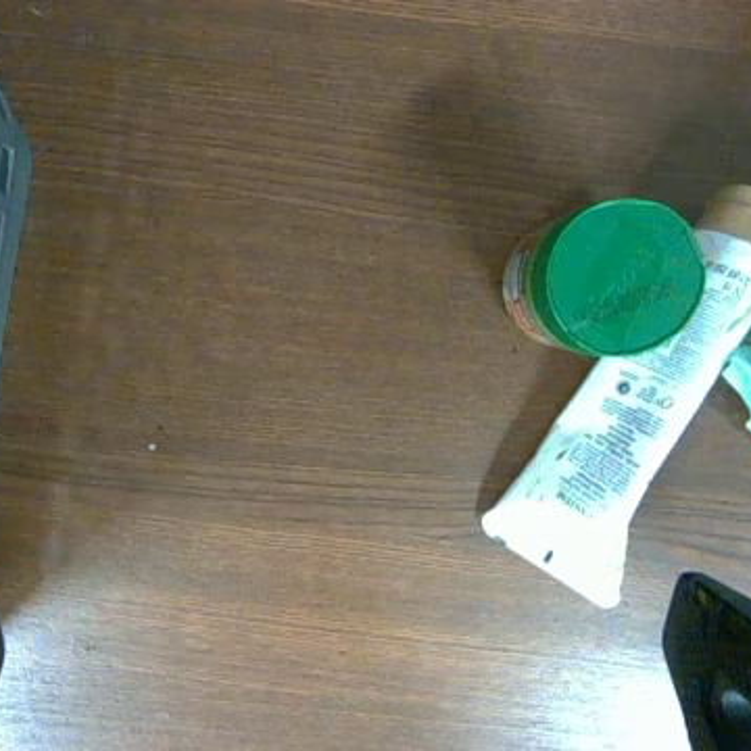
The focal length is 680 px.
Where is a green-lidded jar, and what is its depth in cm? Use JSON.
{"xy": [608, 274], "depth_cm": 27.7}
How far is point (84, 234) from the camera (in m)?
0.36
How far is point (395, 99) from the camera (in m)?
0.35
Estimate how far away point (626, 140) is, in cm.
35.2
